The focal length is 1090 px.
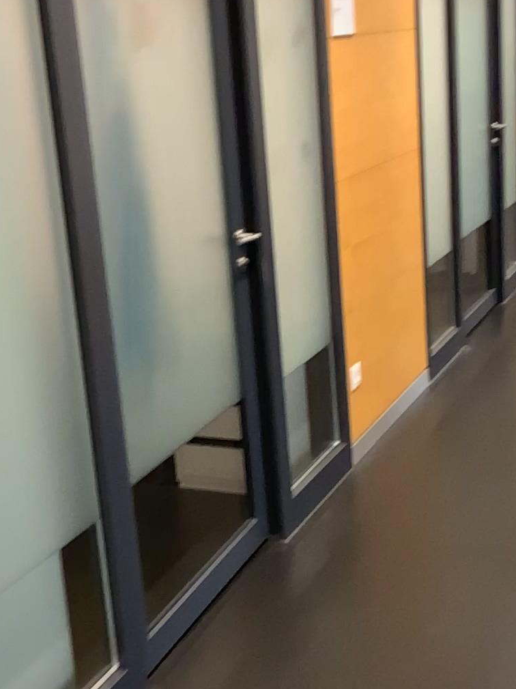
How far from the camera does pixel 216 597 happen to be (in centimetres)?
320

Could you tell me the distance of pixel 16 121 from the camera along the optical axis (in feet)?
7.61

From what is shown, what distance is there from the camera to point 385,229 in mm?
4334

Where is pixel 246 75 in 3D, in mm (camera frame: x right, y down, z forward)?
(-34, -812, 3269)

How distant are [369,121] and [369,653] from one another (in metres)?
2.20

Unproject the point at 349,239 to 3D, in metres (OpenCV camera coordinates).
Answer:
(0.36, -0.42, 4.31)

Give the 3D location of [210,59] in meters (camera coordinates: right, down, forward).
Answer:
(-0.14, -0.82, 3.13)

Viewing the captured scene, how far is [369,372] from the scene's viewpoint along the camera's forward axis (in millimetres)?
4424

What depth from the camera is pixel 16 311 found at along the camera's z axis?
2368mm

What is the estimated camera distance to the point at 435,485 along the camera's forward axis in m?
3.94

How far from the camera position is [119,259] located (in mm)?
2735

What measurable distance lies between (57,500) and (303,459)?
56.5 inches

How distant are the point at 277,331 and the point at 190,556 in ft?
2.54

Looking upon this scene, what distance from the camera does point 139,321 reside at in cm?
285

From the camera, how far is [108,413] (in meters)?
2.56
